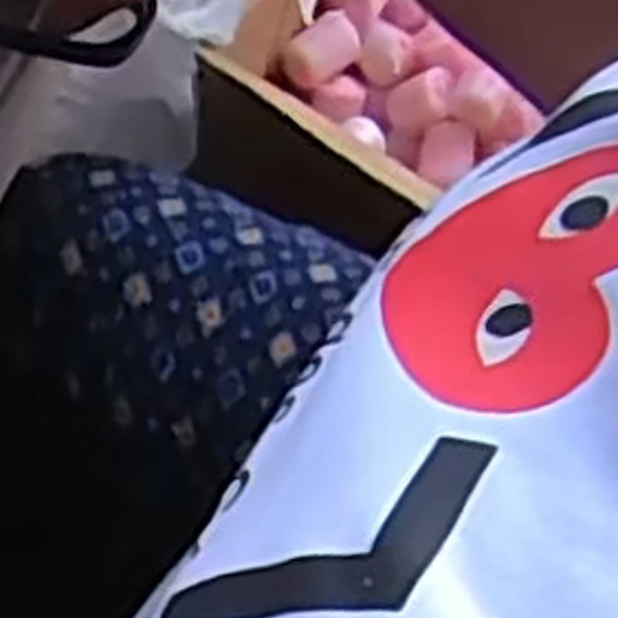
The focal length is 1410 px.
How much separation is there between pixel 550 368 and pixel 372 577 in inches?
2.44

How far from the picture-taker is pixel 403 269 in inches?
12.81

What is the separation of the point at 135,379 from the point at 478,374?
30.5 cm

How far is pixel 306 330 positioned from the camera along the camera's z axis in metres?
0.56

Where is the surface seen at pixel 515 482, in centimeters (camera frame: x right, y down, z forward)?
(3.6, 3.1, 25.2)

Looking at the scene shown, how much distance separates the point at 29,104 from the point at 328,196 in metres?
0.41

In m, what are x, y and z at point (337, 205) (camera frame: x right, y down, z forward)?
(0.016, -0.062, 0.871)

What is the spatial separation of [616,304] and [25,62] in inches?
10.22

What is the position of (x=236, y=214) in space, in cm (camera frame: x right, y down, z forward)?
(-3.2, -4.1, 62.2)

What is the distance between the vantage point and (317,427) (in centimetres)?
29.0

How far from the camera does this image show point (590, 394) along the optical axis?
0.865 ft

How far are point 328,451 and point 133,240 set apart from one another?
1.108 ft

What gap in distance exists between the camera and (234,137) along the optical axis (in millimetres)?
841

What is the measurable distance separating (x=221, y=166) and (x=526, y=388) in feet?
1.93

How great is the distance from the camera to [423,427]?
0.893 feet

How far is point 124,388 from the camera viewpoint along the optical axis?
570mm

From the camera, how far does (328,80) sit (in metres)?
1.01

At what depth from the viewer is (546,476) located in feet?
0.82
